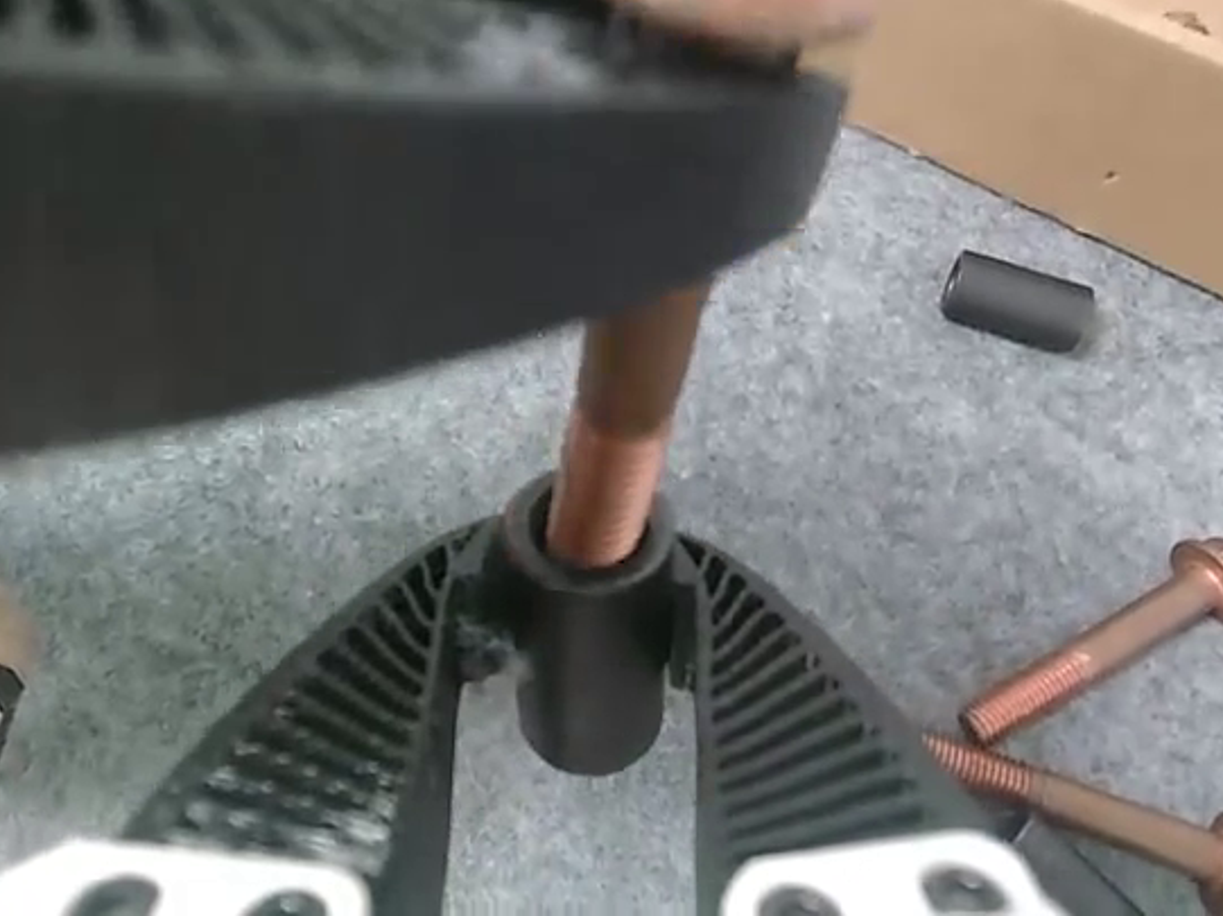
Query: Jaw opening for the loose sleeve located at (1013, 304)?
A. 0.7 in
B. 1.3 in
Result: A
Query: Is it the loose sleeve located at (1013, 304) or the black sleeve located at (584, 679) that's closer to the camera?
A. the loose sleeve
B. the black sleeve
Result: B
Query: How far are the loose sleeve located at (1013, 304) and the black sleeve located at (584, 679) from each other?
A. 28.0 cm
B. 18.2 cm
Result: B
